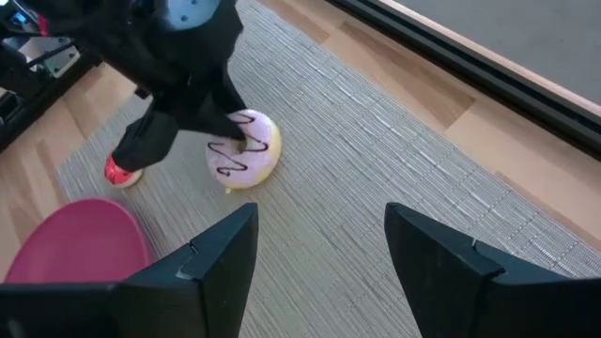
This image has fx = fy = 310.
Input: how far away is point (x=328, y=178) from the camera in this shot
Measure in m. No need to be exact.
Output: Close to 0.29 meters.
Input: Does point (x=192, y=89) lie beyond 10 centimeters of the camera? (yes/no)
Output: yes
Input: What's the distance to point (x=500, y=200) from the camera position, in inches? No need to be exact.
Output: Estimated at 10 inches.
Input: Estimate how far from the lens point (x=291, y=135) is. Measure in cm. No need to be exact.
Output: Estimated at 32 centimeters.
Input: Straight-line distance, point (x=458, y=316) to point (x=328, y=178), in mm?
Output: They're about 228 millimeters apart.
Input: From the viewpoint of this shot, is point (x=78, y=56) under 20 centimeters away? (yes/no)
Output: no
